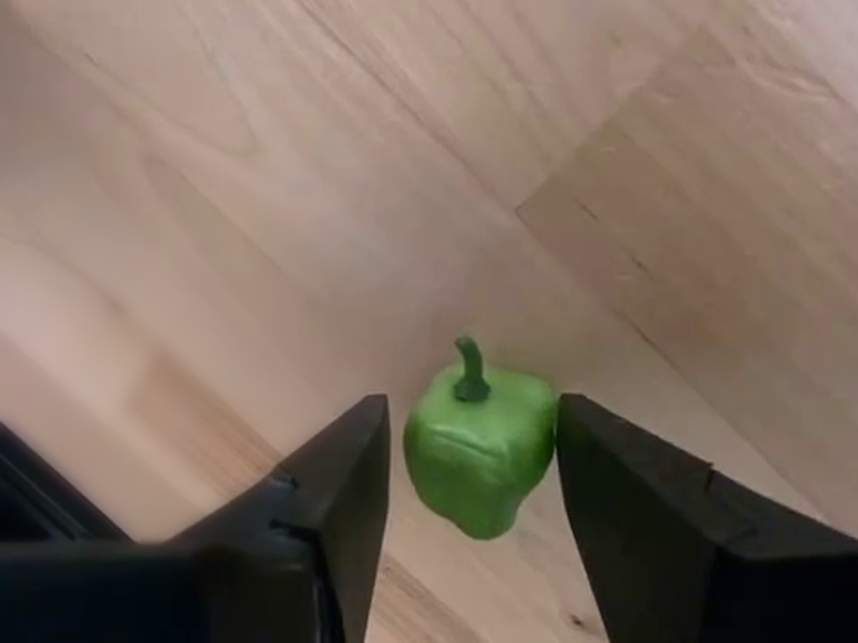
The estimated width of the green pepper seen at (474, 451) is 26 mm.
